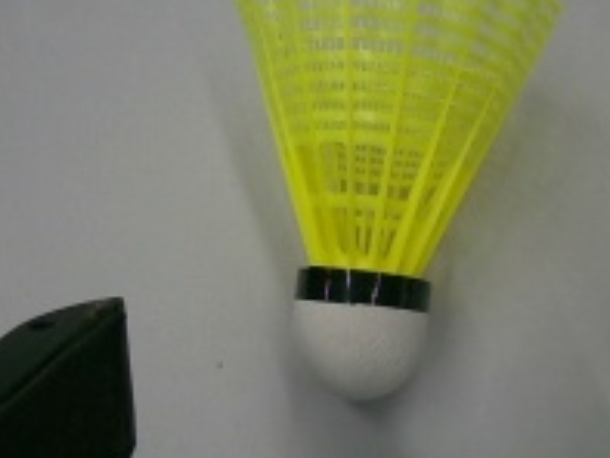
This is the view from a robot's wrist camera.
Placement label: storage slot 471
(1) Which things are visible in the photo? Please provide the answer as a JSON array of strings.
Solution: ["yellow shuttlecock", "black gripper finger", "light grey surface"]
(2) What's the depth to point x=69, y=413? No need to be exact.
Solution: Roughly 3 inches
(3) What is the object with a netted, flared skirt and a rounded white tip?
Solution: The object is a shuttlecock.
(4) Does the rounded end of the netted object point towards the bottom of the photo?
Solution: Yes, the rounded end points towards the bottom of the photo.
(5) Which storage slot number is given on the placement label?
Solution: Storage slot 471
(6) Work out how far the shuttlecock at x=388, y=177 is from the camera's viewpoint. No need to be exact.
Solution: Roughly 5 inches
